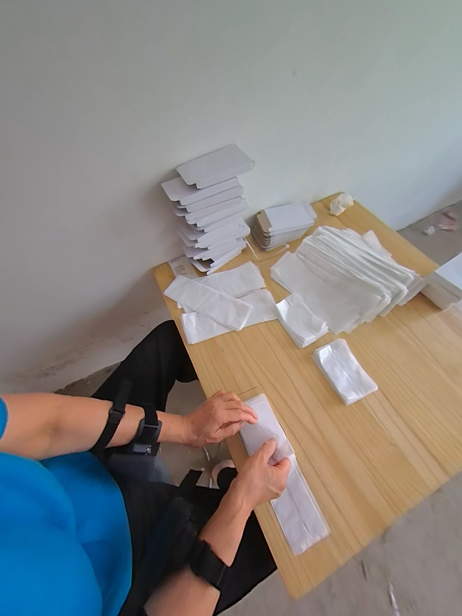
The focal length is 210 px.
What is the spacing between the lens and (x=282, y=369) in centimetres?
50.3

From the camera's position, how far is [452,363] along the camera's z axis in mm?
488

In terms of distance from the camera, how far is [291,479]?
40.8cm

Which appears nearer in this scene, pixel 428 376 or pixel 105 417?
pixel 105 417

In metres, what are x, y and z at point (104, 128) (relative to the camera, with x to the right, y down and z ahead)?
(-0.162, -0.231, 0.269)

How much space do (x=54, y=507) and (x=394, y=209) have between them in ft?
4.909

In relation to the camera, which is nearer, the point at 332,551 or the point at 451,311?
the point at 332,551

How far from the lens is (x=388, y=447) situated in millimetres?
416

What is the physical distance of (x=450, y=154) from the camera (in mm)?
906

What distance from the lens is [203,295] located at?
603 mm

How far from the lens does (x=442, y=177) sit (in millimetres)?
985

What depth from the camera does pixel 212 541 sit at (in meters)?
0.266

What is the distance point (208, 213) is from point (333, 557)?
2.236ft

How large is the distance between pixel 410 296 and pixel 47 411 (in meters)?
0.758

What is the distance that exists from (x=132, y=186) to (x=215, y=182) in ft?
0.586

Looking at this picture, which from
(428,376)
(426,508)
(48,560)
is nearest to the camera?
(48,560)

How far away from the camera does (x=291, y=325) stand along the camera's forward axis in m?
0.536

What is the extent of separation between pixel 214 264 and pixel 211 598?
602 millimetres

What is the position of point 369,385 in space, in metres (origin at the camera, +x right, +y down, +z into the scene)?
(0.304, 0.169, 0.460)

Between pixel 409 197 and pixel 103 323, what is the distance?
1484mm

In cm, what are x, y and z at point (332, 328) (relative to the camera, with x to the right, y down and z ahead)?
(25.7, 5.3, 53.3)

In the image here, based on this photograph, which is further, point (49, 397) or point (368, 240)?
point (368, 240)

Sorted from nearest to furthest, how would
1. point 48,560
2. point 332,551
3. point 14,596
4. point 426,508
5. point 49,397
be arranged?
point 14,596
point 48,560
point 49,397
point 332,551
point 426,508
